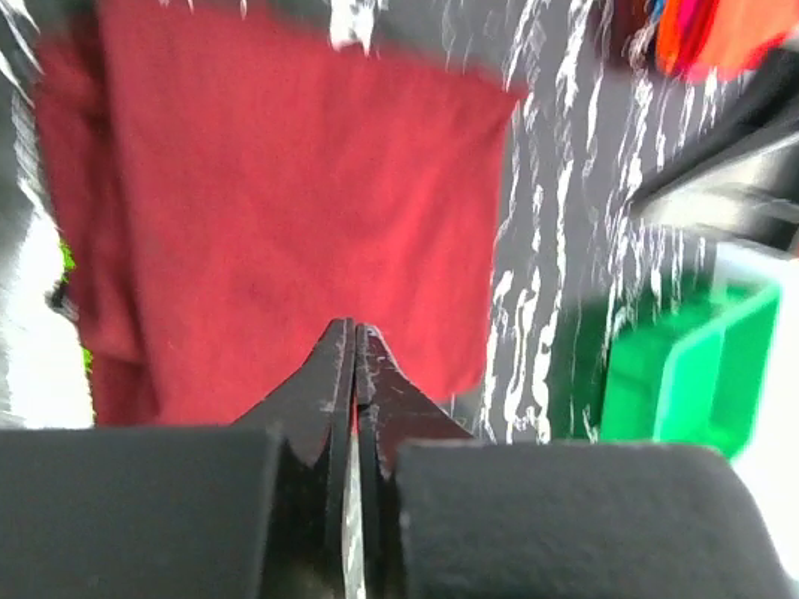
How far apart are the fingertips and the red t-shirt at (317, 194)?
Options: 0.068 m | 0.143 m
0.143 m

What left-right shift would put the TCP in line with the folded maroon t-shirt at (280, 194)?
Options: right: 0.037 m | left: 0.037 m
left: 0.037 m

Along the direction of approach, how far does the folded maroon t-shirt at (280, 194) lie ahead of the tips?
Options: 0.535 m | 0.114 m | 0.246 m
0.114 m

